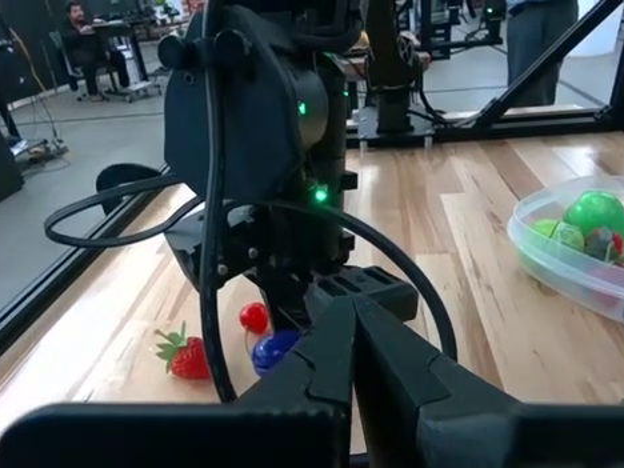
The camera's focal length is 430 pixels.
To grasp the strawberry at pixel (x=190, y=356), the jaws have to slide left.
Depth-wise, along the approach, the strawberry at pixel (x=190, y=356) lies in front of the fingers by 17.2 centimeters.
To face the strawberry at pixel (x=190, y=356) head-on, the arm should shift in its camera frame down.
